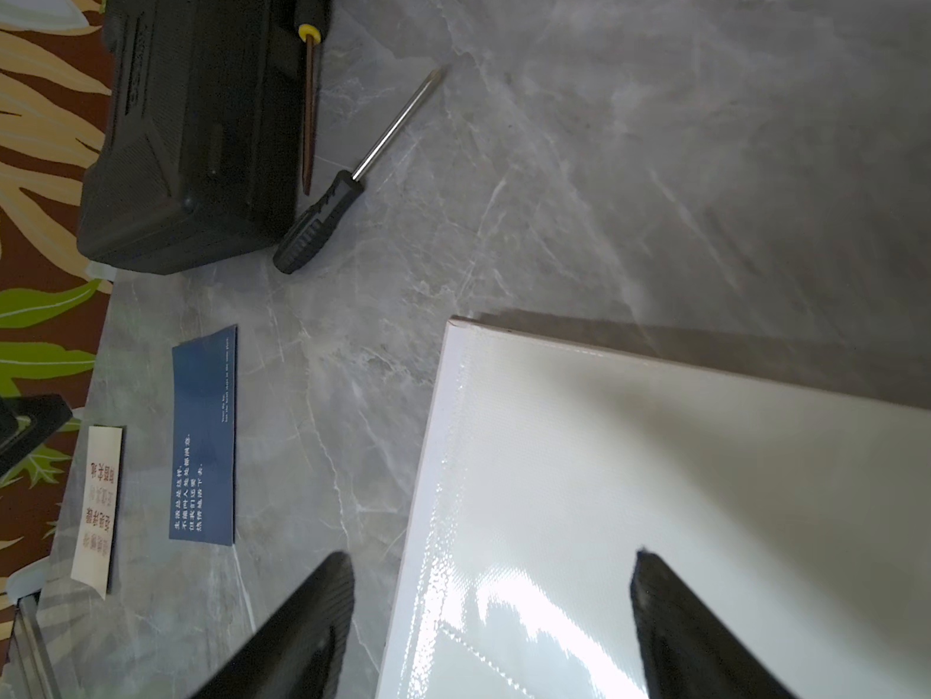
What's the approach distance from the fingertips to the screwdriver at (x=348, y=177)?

About 18.1 centimetres.

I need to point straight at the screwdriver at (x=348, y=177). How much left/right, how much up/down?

Left: 8.3 centimetres, then up: 6.7 centimetres.

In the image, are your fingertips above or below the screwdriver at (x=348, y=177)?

Below.

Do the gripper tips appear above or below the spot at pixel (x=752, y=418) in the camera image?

Below.

